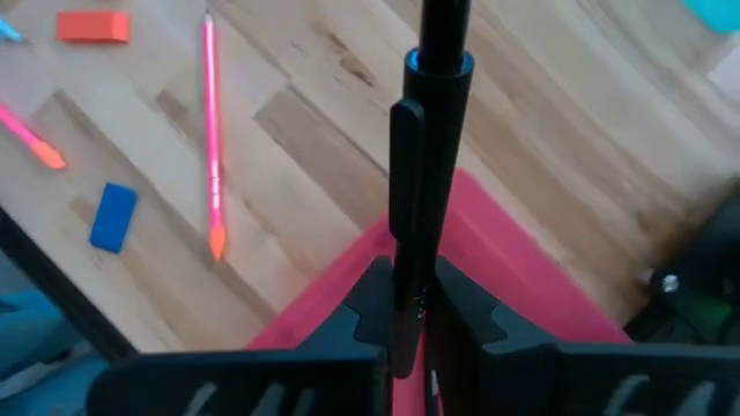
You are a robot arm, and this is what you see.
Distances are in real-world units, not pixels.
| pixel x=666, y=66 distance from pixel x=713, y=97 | 42 millimetres. |
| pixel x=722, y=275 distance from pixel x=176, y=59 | 418 millimetres. |
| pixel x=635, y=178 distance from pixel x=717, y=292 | 92 millimetres. |
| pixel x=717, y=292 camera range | 250 millimetres. |
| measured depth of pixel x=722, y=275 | 250 millimetres. |
